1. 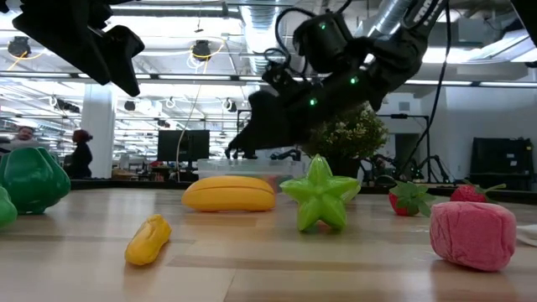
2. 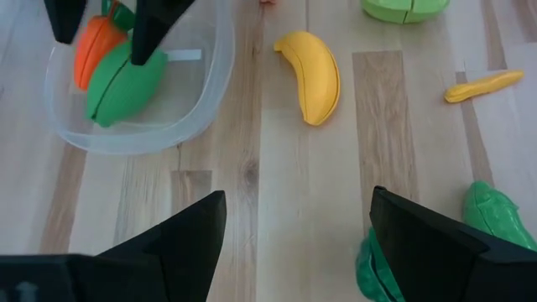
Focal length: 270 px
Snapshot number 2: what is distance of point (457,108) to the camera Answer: 236mm
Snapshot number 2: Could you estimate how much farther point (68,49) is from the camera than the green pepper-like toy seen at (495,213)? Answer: 70mm
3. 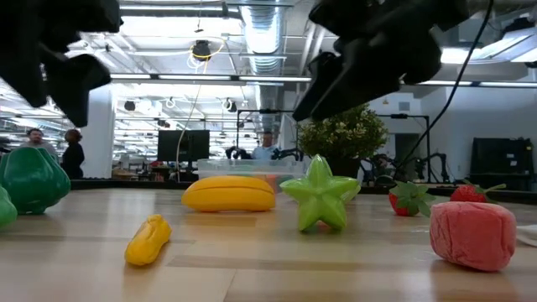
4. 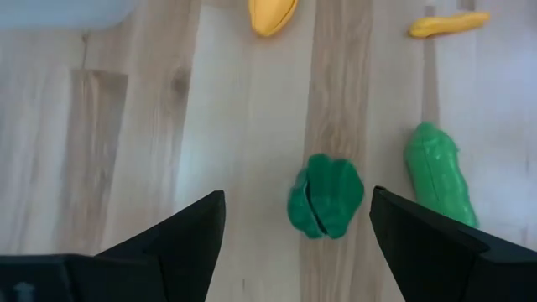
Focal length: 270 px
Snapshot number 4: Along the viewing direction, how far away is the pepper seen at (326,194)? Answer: 150mm
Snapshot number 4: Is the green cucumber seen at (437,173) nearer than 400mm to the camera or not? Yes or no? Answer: yes
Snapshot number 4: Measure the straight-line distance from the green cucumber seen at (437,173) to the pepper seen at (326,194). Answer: 86mm
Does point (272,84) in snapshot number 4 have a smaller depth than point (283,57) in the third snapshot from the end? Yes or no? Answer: yes
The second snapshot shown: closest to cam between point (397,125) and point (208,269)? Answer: point (208,269)
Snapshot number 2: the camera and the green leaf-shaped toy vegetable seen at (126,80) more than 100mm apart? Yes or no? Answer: yes
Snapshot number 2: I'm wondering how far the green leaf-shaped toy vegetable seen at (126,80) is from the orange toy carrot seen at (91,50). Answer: 60mm
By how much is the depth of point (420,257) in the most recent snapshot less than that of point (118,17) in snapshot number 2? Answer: 184mm
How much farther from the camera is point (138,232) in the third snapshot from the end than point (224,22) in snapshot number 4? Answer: 39mm
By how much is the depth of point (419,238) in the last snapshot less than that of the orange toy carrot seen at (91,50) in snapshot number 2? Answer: 175mm
